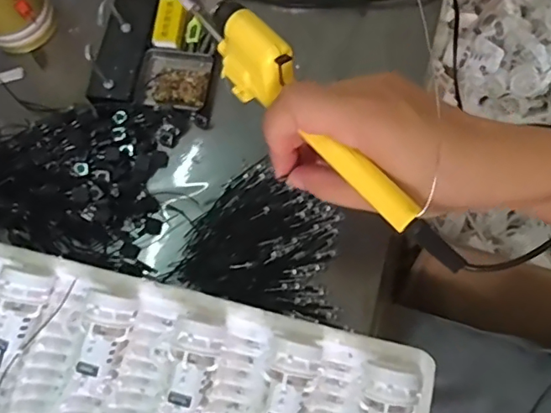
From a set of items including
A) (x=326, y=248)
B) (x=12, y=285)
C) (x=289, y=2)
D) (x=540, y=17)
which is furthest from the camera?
(x=540, y=17)

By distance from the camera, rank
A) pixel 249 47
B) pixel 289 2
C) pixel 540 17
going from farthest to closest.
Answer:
1. pixel 540 17
2. pixel 289 2
3. pixel 249 47

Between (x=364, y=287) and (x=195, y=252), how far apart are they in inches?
6.25

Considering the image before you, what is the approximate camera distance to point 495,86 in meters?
0.665

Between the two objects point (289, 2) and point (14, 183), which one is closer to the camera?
point (14, 183)

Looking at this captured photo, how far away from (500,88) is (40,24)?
0.536 m

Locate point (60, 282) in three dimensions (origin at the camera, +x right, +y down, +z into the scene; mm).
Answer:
(-156, 55, 396)

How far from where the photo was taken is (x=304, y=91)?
0.257 m

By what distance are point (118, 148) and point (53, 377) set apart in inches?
7.12

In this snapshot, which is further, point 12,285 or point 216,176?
point 216,176

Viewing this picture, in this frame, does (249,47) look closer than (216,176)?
Yes

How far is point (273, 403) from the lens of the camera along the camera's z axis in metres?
0.342

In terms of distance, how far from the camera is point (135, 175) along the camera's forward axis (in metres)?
0.442

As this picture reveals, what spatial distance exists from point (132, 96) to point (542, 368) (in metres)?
0.429

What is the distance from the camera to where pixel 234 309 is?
36.6 cm

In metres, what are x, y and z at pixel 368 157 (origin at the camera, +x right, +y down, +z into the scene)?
(0.048, -0.025, 0.268)

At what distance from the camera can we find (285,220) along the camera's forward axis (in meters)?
0.414

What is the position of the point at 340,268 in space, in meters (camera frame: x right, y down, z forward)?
(0.059, 0.056, 0.479)

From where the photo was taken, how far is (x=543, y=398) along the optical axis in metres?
0.440

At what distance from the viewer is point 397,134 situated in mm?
260

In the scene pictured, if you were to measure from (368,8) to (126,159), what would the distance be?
261mm

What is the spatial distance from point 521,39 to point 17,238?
620mm

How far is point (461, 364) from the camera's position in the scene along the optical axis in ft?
1.448
